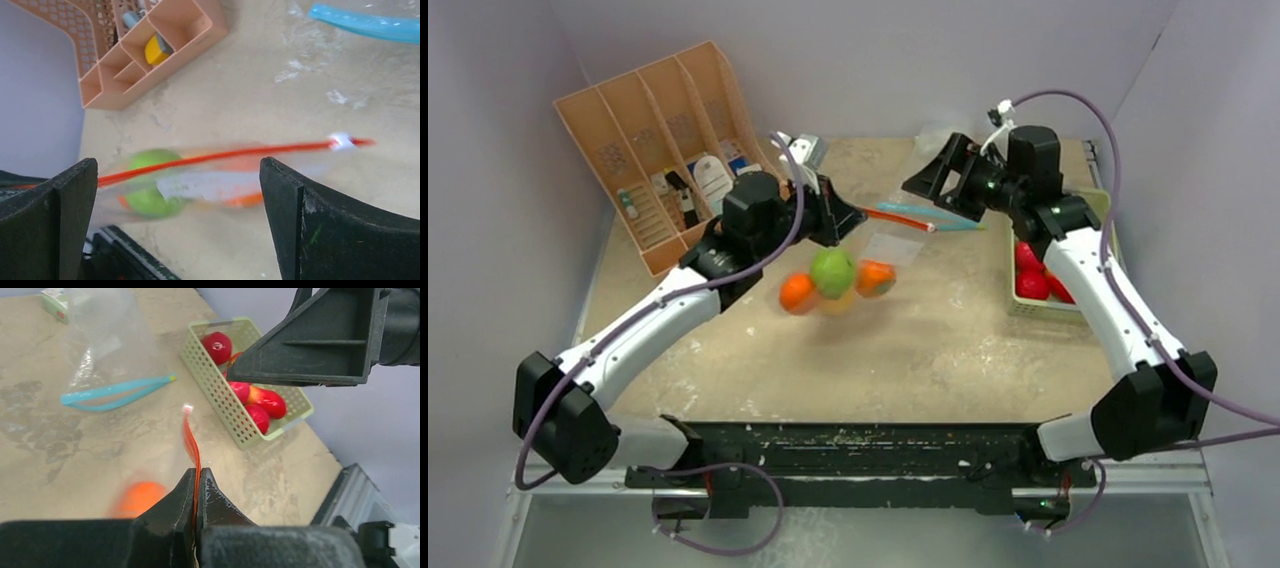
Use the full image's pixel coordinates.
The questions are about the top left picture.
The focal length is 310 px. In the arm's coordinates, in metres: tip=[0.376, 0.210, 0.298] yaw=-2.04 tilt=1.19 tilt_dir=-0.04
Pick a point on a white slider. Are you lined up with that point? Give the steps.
White slider: at (343, 143)
Where the gripper would land if lowered straight down: (361, 163)
Gap right in the picture ≈ -0.018 m
Gap up in the picture ≈ 0.024 m
Picture right, in the arm's axes = (cos(yaw), sin(yaw)) = (cos(-2.04), sin(-2.04)) = (-0.452, -0.892)
Picture up, in the arm's axes = (-sin(yaw), cos(yaw)) = (0.892, -0.452)
Move = gap right × picture right + gap up × picture up = -0.018 × (-0.452, -0.892) + 0.024 × (0.892, -0.452) = (0.030, 0.005) m
Target = tip + move = (0.376, 0.210) + (0.030, 0.005) = (0.406, 0.215) m
Distance to move = √(0.030² + 0.005²) = 0.030 m
Lined up (within 0.02 m)? 0.030 ≥ 0.02, so no
